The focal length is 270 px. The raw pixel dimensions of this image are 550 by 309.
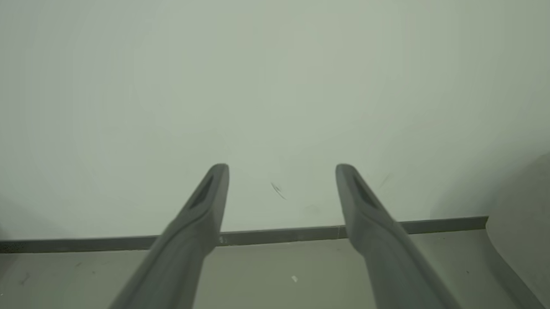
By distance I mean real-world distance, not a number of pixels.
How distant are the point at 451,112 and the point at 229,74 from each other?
17.65 inches

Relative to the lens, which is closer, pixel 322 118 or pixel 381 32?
pixel 381 32

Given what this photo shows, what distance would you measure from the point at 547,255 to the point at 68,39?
0.88 metres

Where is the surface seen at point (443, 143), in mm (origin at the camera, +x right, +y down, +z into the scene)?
(366, -22, 566)

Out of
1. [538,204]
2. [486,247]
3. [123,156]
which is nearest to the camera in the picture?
[538,204]

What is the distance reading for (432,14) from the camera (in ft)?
1.40

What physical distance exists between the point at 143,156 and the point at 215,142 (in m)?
0.16

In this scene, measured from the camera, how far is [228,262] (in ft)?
2.19

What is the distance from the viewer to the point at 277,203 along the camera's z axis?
65.1 cm

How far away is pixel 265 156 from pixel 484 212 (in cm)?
59.3

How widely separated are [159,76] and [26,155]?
1.178 feet

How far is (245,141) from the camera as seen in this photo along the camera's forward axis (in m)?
0.56

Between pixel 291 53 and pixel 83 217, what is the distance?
2.040 feet

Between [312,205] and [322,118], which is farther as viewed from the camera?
[312,205]

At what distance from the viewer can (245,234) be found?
0.70 m

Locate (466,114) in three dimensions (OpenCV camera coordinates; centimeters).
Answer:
(39.4, -8.1, 52.9)

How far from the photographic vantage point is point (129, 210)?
654 mm

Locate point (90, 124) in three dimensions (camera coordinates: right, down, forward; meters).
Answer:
(-0.364, -0.059, 0.538)

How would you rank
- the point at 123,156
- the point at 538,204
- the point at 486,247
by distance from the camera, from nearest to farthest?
the point at 538,204
the point at 123,156
the point at 486,247

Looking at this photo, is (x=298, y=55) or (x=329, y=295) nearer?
(x=298, y=55)

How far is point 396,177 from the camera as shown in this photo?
0.61 m

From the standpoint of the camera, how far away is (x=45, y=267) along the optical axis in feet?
2.19

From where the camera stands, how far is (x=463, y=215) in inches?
26.97
